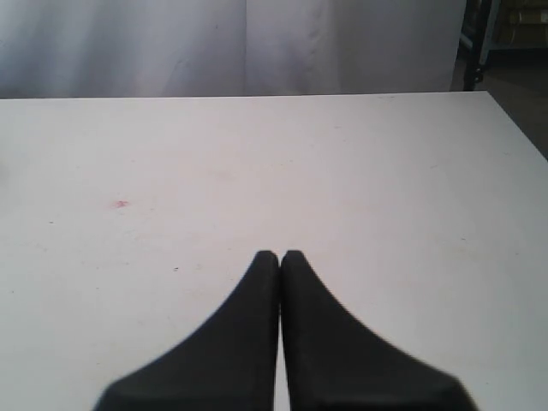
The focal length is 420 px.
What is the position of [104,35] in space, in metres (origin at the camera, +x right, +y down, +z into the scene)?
(-0.317, -0.288, 0.802)

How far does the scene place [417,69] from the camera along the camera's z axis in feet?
2.679

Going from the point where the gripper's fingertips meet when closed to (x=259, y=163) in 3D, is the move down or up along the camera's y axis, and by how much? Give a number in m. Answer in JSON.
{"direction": "up", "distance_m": 0.064}

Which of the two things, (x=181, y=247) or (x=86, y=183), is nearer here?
(x=181, y=247)

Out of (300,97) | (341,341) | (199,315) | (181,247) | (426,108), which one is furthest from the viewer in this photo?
(300,97)

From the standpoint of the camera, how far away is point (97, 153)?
21.63 inches

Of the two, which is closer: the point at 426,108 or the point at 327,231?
the point at 327,231

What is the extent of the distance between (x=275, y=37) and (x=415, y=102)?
284 mm

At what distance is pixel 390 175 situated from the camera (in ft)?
1.575

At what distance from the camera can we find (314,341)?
2.80 inches

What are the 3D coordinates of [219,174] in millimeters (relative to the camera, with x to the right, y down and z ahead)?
(-63, -17, 499)

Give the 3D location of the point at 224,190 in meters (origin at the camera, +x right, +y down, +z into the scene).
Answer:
(-0.054, 0.002, 0.470)

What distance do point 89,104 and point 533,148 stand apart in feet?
2.089

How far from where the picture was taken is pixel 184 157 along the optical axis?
1.750 ft

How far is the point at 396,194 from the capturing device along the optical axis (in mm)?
451

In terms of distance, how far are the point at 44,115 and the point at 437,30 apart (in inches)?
27.12

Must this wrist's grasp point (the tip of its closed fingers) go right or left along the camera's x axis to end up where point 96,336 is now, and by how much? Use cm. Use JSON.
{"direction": "left", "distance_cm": 13.5}

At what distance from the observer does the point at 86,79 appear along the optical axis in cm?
84.9

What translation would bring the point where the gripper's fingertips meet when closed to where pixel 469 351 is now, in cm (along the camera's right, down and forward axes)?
(13.6, 8.0, 17.8)

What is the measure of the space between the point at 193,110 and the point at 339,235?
0.354 m

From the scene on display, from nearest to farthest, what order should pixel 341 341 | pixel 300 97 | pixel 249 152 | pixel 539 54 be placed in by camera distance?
pixel 341 341
pixel 249 152
pixel 300 97
pixel 539 54

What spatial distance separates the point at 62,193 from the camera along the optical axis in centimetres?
47.9

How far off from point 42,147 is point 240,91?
1.235 feet

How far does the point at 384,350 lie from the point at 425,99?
636mm

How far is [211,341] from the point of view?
7.1cm

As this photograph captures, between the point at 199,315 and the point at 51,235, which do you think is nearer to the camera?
the point at 199,315

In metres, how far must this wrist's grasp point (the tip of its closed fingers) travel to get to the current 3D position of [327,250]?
0.270
